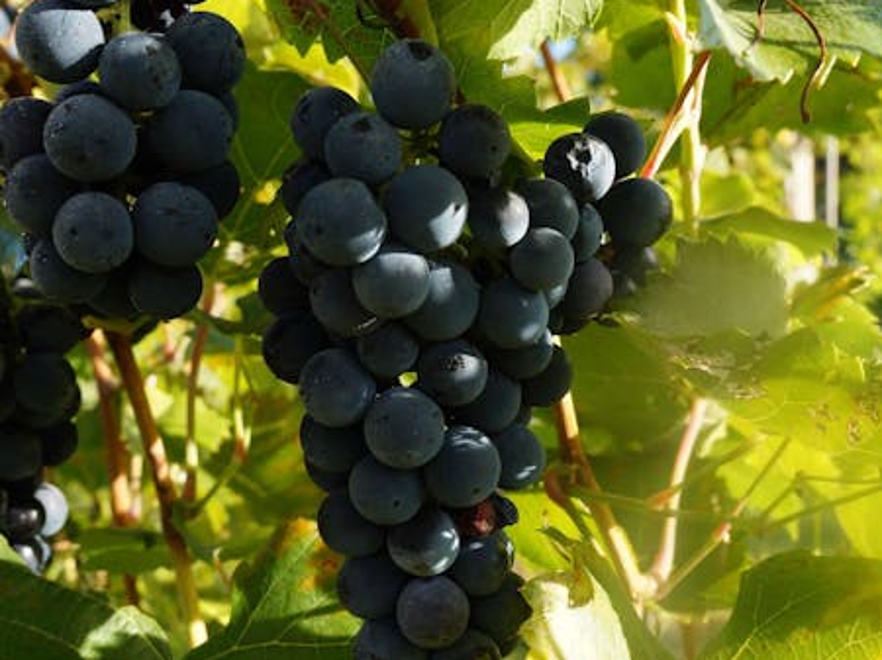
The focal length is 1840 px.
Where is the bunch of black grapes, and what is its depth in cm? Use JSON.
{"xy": [436, 363], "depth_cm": 33.4}
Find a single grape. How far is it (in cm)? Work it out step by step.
Position in the image: (91, 138)
Edge pixels: (46, 122), (134, 157)
Apparent size = √((134 − 46)² + (157 − 122)²) = 95 px
Physical size ≈ 1.6 cm
Depth = focal length × physical size / apparent size = 1840 × 1.6 / 95 = 31.0 cm
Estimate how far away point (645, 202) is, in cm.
36.9
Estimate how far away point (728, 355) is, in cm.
39.3
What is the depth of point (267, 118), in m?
0.480
